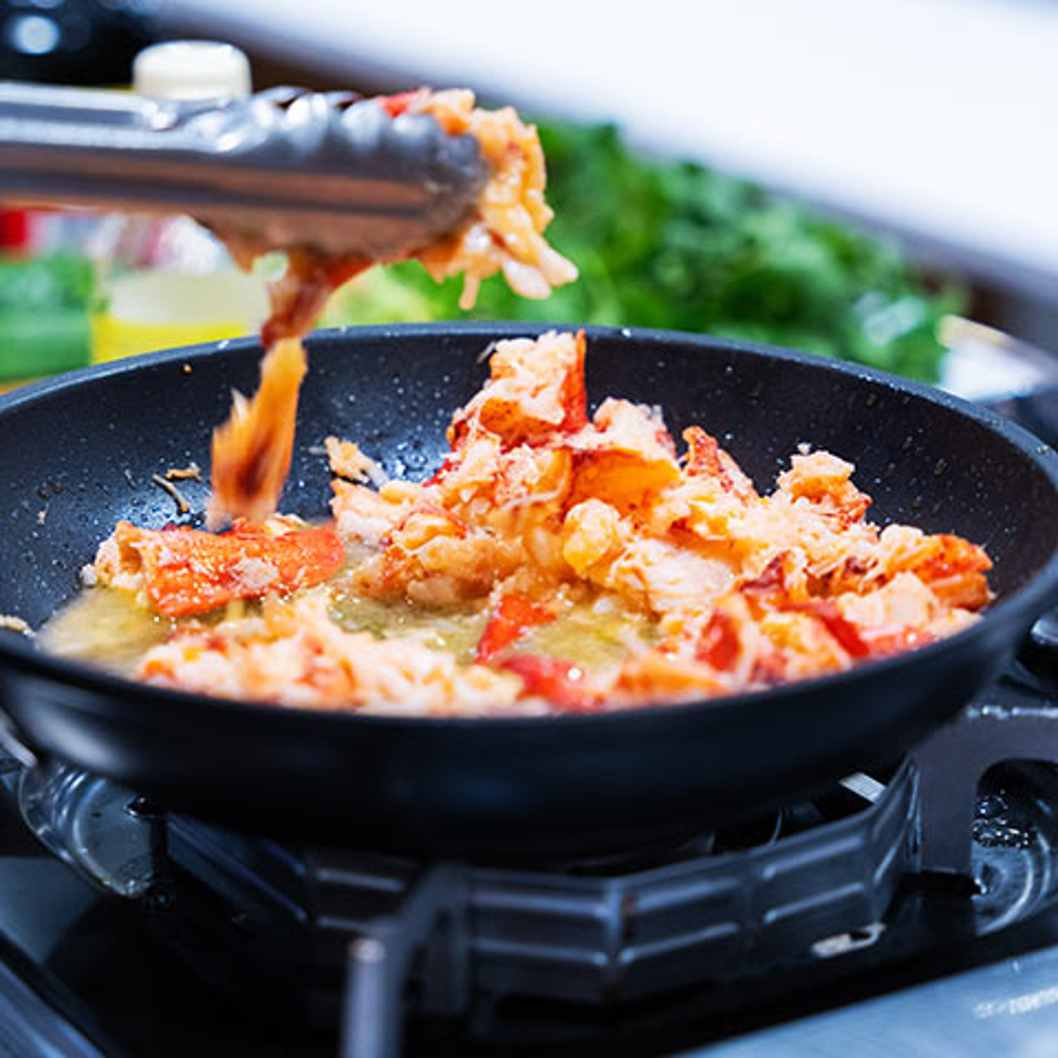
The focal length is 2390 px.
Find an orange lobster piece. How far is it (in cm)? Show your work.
Location: (225, 563)
Edge pixels: (124, 567), (344, 556)
Size in the image = sqrt((344 - 124)^2 + (567 - 556)^2) = 220 px
True size ≈ 5.1 cm
Depth = focal length * true size / size in the image = 2390 * 5.1 / 220 = 55.4 cm
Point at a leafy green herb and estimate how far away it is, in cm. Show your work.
Location: (693, 265)
Edge pixels: (344, 292), (957, 296)
Size in the image = sqrt((957 - 344)^2 + (296 - 292)^2) = 613 px
True size ≈ 23.5 cm
Depth = focal length * true size / size in the image = 2390 * 23.5 / 613 = 91.6 cm
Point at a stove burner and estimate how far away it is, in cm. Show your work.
Location: (490, 909)
Edge pixels: (40, 836), (887, 902)
Size in the image = sqrt((887 - 40)^2 + (902 - 836)^2) = 850 px
True size ≈ 16.7 cm
Depth = focal length * true size / size in the image = 2390 * 16.7 / 850 = 47.0 cm
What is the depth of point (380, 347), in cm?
61.0
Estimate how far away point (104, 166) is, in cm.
44.4
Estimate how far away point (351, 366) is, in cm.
61.2
